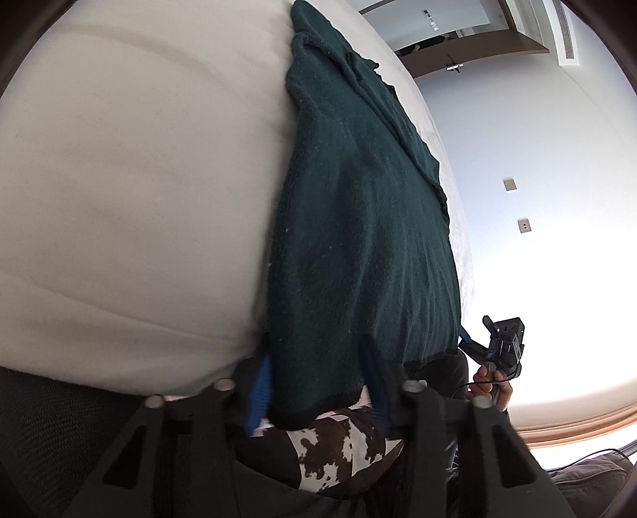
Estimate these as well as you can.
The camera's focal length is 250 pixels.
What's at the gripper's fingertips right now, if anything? The edge of the dark green fabric
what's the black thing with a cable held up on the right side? Another handheld gripper device
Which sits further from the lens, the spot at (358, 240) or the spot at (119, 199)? the spot at (358, 240)
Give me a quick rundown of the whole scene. A dark green garment is laid out on a white-covered bed, with the gripper's black and blue fingers at its near edge. A person stands at the bedside, with brown and white cow-print fabric visible, and a hand on the right holds a black device. Behind the bed is a pale wall with two small square plates and wood trim.
